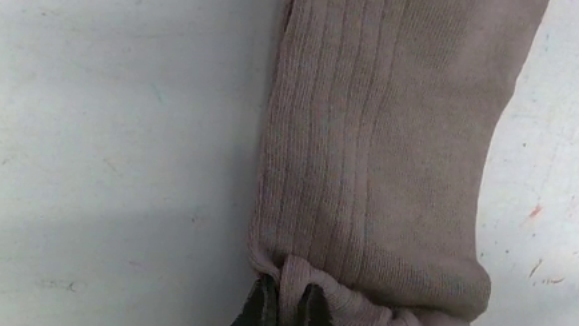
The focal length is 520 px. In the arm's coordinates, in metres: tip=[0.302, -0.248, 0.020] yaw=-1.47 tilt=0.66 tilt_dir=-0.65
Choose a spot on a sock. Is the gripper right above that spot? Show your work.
Sock: at (416, 6)
Where the gripper would land: (277, 277)
Offset right in the picture ≈ 0.039 m
Offset up in the picture ≈ 0.076 m
Picture right, in the arm's axes = (cos(yaw), sin(yaw)) = (cos(-1.47), sin(-1.47)) = (0.101, -0.995)
Picture up, in the arm's axes = (-sin(yaw), cos(yaw)) = (0.995, 0.101)
Move = offset right × picture right + offset up × picture up = 0.039 × (0.101, -0.995) + 0.076 × (0.995, 0.101) = (0.080, -0.031) m
Goal = tip + move = (0.302, -0.248) + (0.080, -0.031) = (0.382, -0.279) m
Distance to move = √(0.080² + (-0.031)²) = 0.086 m
Lined up (within 0.02 m)? 0.086 ≥ 0.02, so no
